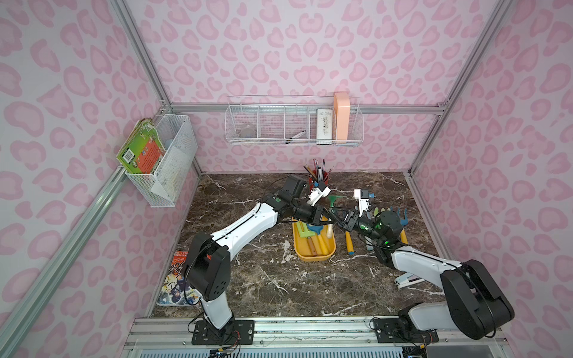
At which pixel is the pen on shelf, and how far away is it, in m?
(303, 132), 1.007 m
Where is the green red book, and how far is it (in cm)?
(142, 151), 73.4 cm
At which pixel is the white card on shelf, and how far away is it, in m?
(325, 117), 0.937 m
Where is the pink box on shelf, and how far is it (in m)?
(341, 99), 0.836 m
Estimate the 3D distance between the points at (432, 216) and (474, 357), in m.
0.565
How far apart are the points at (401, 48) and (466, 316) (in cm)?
86.4
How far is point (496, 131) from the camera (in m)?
0.767
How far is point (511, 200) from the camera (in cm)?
72.1
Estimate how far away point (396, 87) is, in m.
0.927
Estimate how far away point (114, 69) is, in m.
0.715
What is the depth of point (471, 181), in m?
0.881
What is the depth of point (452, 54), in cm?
83.4
